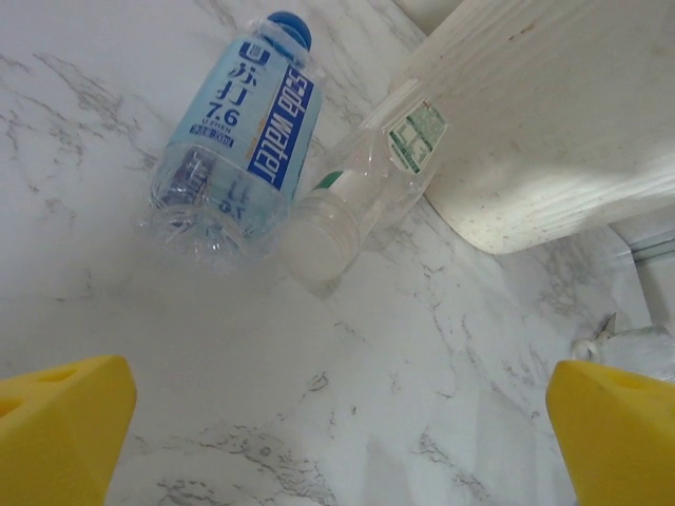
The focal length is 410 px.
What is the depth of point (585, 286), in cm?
53.1
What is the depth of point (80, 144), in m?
0.182
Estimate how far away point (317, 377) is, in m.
0.219
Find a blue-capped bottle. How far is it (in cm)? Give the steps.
Pixel: (228, 171)
Endpoints: (186, 114), (303, 161)
Size in the image = sqrt((303 - 186)**2 + (161 - 114)**2) = 126 px
Actual size ~ 5.3 cm
Distance from the camera = focal length * actual size / size in the image = 410 * 5.3 / 126 = 17.2 cm
